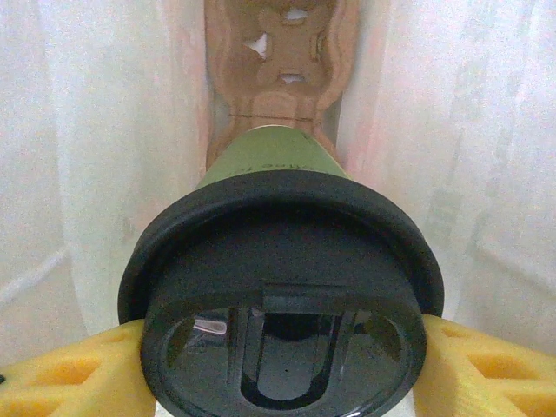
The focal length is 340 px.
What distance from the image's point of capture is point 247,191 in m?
0.07

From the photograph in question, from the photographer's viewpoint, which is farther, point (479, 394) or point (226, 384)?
point (226, 384)

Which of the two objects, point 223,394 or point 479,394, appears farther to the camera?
point 223,394

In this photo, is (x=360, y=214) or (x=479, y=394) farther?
(x=360, y=214)

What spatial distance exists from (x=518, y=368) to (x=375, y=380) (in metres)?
0.03

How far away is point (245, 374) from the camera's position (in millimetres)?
80

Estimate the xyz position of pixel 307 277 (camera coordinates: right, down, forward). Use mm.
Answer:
(6, 14, 67)

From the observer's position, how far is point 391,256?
0.08 meters

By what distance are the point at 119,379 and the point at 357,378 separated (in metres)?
0.05

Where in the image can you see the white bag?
(78,130)

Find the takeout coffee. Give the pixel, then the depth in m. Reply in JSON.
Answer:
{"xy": [282, 261], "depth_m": 0.070}

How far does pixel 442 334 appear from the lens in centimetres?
8.0

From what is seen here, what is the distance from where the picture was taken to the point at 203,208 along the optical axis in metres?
0.08

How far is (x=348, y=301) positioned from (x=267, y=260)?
0.02m

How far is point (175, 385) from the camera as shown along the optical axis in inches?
3.15

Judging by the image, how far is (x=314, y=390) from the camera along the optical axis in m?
0.08

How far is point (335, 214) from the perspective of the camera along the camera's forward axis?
8.1 cm

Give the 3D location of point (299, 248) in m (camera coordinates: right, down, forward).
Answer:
(0.004, 0.009, 0.073)

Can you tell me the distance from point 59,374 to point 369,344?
68 millimetres
